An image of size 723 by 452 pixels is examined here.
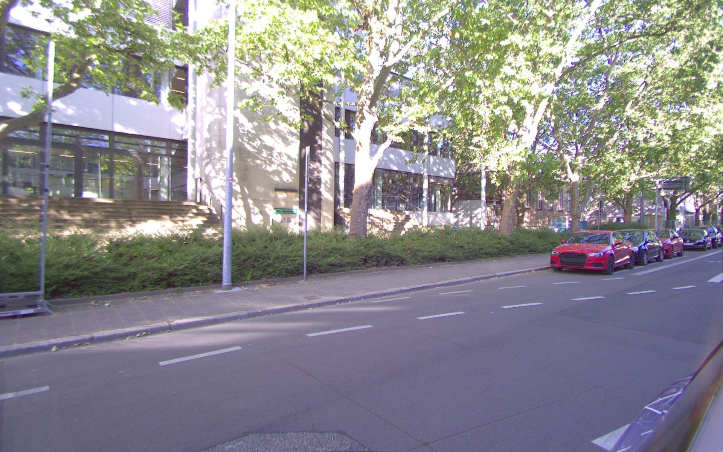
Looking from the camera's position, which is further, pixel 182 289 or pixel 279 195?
pixel 279 195

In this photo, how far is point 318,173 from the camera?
63.3ft

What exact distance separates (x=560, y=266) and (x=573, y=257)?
84 centimetres

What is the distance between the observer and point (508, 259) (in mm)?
15016

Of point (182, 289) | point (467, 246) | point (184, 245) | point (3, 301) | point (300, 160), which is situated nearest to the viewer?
point (3, 301)

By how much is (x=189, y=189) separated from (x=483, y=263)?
12.4 m

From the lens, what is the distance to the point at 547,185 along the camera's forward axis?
46.3m

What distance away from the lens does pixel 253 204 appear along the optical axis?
55.9 feet

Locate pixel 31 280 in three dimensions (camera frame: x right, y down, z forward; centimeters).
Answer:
(-537, 94, 619)

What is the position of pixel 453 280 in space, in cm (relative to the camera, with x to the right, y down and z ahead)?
(263, 153, 1010)

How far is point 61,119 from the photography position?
16.4 meters

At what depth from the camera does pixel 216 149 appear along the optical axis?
54.1 ft

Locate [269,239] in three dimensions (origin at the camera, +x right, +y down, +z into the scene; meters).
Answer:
(-2.31, 0.46, 9.96)

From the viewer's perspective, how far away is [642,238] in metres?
15.7

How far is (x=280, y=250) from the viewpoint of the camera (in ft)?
31.3

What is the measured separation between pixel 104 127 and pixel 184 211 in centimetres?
646

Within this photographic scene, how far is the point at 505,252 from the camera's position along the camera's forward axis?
1583cm

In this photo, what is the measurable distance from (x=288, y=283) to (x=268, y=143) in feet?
33.8

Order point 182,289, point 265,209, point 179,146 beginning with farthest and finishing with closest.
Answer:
point 179,146 > point 265,209 > point 182,289

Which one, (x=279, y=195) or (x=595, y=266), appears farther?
(x=279, y=195)

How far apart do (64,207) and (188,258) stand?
802 centimetres

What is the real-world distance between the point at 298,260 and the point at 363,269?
2164mm

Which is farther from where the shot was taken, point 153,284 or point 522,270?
point 522,270
